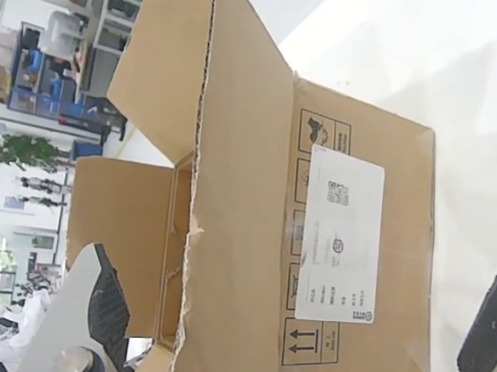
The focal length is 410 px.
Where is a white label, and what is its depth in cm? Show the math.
Pixel: (343, 203)
Edges: (333, 320), (349, 157)
Apparent size = √((349 - 333)² + (320 - 157)²) = 164 px
Physical size ≈ 12.5 cm
Depth = focal length × physical size / apparent size = 410 × 12.5 / 164 = 31.2 cm
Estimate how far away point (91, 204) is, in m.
0.494
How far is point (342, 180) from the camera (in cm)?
31.2
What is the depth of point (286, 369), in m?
0.278
